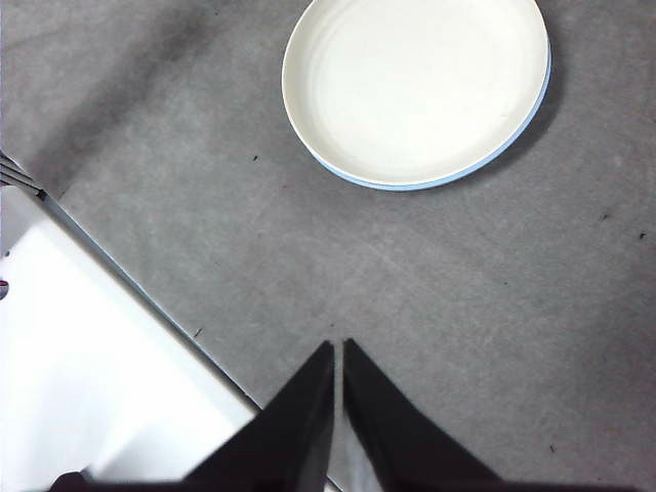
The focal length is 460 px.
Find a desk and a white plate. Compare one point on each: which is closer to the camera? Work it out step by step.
Desk: pixel (460, 298), depth ≈ 32.2 cm
White plate: pixel (414, 87), depth ≈ 37.7 cm
Depths: 32.2 < 37.7
Closer: desk
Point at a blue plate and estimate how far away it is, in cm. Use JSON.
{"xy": [432, 185], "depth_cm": 33.6}
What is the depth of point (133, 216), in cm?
43.0
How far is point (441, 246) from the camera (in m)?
0.338
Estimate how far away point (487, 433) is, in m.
0.294
